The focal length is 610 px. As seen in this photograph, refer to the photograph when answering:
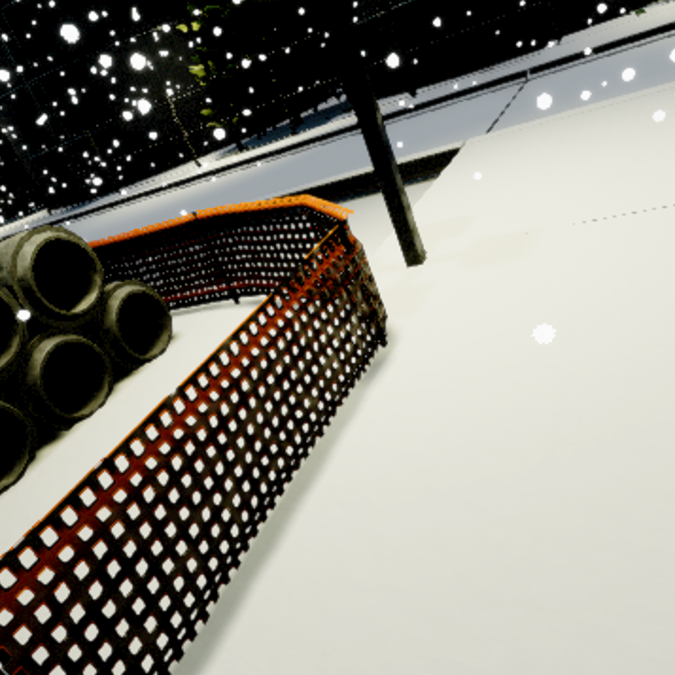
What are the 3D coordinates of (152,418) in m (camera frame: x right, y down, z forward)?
(-0.87, 0.38, 2.88)

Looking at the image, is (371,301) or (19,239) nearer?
(371,301)

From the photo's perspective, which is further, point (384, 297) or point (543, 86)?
point (543, 86)

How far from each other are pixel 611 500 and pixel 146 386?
16.4ft

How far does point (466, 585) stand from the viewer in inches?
105

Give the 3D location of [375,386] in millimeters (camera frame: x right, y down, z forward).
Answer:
(287, 364, 4452)

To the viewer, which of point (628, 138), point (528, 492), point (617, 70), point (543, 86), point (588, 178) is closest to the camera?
point (528, 492)

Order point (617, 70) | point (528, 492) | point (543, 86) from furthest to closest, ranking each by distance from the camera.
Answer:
point (543, 86)
point (617, 70)
point (528, 492)

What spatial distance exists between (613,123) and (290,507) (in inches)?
301

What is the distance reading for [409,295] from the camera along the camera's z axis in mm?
5704

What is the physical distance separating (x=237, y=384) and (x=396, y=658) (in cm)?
159

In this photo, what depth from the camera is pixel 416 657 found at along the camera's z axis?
2.46m

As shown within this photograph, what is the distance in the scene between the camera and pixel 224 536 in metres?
3.17

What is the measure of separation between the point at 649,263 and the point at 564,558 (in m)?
2.87

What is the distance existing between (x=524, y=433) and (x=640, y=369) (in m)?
0.82

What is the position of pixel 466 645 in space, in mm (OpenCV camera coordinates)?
(525, 1249, 2428)

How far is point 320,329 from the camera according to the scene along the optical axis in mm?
4143

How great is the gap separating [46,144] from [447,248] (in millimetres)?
31633

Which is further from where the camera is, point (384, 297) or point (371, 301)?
point (384, 297)

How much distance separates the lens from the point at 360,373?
465 centimetres

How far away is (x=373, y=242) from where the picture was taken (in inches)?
350

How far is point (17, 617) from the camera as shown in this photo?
2220 mm

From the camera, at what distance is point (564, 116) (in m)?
9.90
